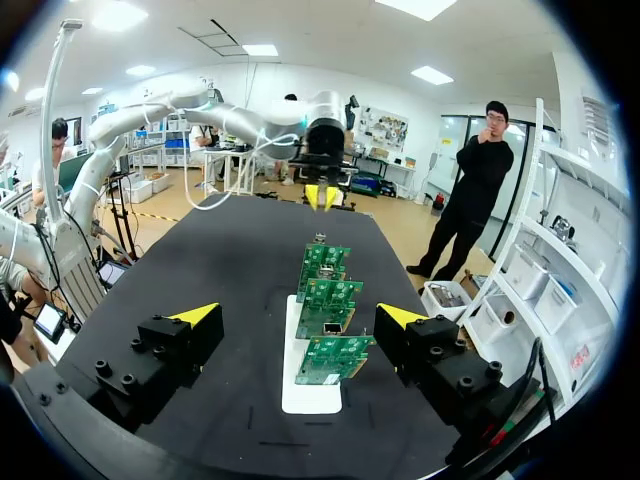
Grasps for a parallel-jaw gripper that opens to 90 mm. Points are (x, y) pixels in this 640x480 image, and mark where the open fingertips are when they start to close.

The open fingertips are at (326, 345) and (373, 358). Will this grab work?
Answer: No

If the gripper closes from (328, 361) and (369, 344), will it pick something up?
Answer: No

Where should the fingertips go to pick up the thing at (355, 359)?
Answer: [[297, 353], [374, 348]]

